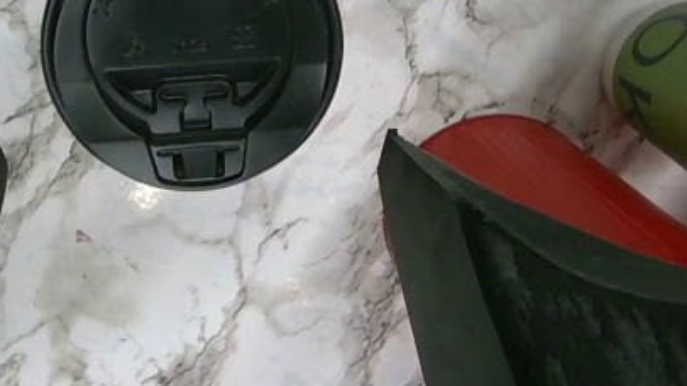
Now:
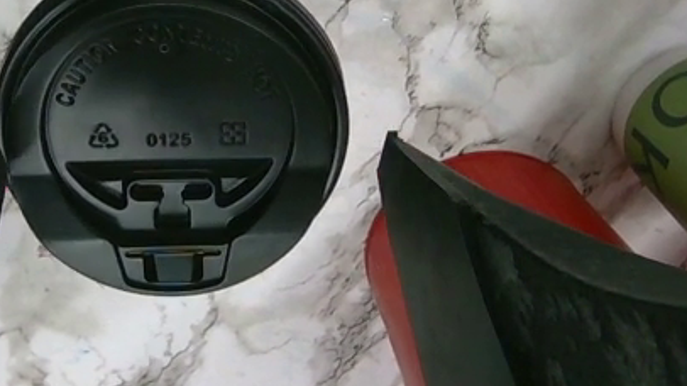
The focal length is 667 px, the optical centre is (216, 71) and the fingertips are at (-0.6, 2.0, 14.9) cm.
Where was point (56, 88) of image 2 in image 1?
[94, 4]
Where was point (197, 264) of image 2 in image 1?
[219, 161]
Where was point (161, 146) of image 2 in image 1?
[183, 52]
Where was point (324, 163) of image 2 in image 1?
[322, 63]
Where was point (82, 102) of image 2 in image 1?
[115, 15]
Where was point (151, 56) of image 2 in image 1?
out of view
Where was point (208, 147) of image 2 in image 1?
[223, 51]
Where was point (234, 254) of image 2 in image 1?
[250, 148]
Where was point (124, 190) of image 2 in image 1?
[153, 97]
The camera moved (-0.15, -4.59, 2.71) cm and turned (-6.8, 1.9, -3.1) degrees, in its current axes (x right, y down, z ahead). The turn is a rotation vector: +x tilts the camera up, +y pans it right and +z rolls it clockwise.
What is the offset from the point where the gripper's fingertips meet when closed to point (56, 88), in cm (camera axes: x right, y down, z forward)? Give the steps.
In image 1: (94, 4)
Lens distortion: small
With the camera's turn undone = (94, 4) rotated by (6.8, -1.9, 3.1) degrees = (74, -85)
Disparity in y = -85 − 88 = -173 px
Pixels from centre = -85 − 71 = -156 px
Depth = (focal length × move down − pixels from centre × move ahead) ÷ disparity = (667 × (-4.59) − (-156) × 2.71) ÷ (-173) = (-3061.53 − (-422.76)) ÷ (-173) = -2638.77 ÷ (-173) = 15.3 cm
Right of the camera = (x − centre x) × depth ÷ focal length = (56 − 216) × 15.3 ÷ 667 = -3.7 cm
Down from the camera = (y − centre y) × depth ÷ focal length = (88 − 71) × 15.3 ÷ 667 = 0.4 cm
From the fingertips = (right, down, depth) − fingertips = (-3.7, 0.4, 15.3) − (-0.6, 2.0, 14.9) = (-3.1, -1.6, 0.4) cm
If I closed now, would that point be between the fingertips? maybe
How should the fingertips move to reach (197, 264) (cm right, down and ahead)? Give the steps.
In image 1: (219, 161)
Lens distortion: small
With the camera's turn undone = (219, 161) rotated by (6.8, -1.9, 3.1) degrees = (194, 81)
Disparity in y = 81 − 264 = -183 px
Pixels from centre = 81 − 71 = 10 px
Depth = (focal length × move down − pixels from centre × move ahead) ÷ disparity = (667 × (-4.59) − 10 × 2.71) ÷ (-183) = (-3061.53 − 27.1) ÷ (-183) = -3088.63 ÷ (-183) = 16.9 cm
Right of the camera = (x − centre x) × depth ÷ focal length = (197 − 216) × 16.9 ÷ 667 = -0.5 cm
Down from the camera = (y − centre y) × depth ÷ focal length = (264 − 71) × 16.9 ÷ 667 = 4.9 cm
From the fingertips = (right, down, depth) − fingertips = (-0.5, 4.9, 16.9) − (-0.6, 2.0, 14.9) = (0.1, 2.9, 2.0) cm
If I closed now, would that point be between the fingertips? no
